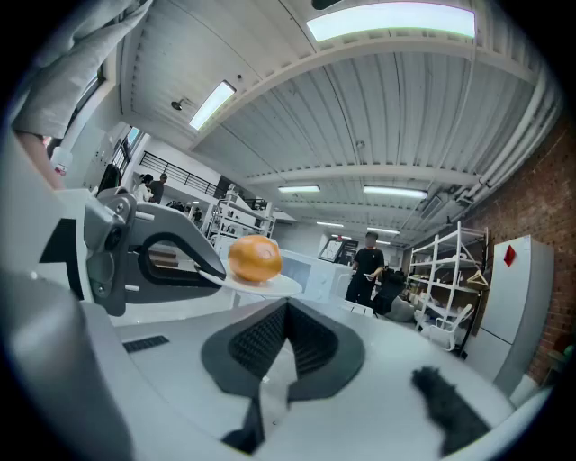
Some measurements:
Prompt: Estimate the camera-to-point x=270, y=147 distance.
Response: 2.40 meters.

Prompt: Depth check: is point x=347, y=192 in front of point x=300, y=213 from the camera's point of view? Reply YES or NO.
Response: YES.

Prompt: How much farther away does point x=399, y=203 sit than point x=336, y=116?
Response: 1.46 meters.

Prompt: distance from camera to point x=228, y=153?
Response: 2.75 meters.

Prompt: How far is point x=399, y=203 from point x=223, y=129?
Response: 4.31 meters.

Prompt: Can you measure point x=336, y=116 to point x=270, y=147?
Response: 1.37 meters.

